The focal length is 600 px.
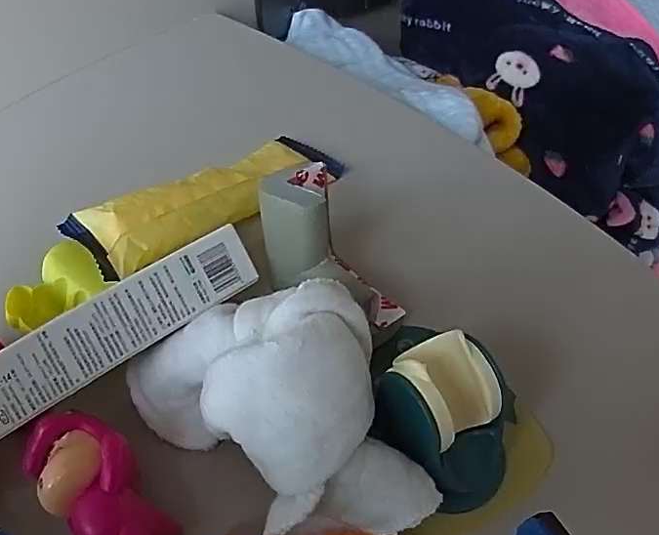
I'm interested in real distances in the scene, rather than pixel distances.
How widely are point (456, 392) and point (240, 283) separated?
0.102 meters

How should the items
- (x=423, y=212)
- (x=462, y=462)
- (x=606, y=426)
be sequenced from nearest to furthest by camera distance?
(x=462, y=462), (x=606, y=426), (x=423, y=212)

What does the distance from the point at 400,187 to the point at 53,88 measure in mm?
287

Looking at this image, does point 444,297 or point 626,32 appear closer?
point 444,297

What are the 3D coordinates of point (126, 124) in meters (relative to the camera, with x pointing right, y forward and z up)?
(-0.132, 0.378, 0.099)

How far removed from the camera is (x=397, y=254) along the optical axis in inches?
11.55

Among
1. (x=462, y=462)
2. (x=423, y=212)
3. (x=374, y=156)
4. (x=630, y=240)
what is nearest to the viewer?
(x=462, y=462)

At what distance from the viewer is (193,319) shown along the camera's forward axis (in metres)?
0.234

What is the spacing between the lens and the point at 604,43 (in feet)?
1.549

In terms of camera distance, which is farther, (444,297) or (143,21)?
(143,21)

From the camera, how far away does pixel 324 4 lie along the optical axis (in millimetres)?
562

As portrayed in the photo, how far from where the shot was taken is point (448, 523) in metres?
0.205

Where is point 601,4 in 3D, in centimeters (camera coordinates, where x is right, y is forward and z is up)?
(28.1, 52.8, 27.6)

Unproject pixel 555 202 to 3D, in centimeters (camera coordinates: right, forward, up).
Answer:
(12.6, 32.0, 3.9)

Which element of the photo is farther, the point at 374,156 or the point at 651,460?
the point at 374,156

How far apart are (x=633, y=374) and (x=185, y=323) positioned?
0.198m

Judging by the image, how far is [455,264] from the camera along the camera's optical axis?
28.9cm

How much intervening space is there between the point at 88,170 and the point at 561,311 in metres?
0.280

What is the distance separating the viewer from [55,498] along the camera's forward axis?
0.177m

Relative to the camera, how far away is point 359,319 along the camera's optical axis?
0.672 ft

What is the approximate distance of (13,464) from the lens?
8.53 inches

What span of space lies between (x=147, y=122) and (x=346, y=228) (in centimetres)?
16.5

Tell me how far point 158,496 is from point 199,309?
76 mm
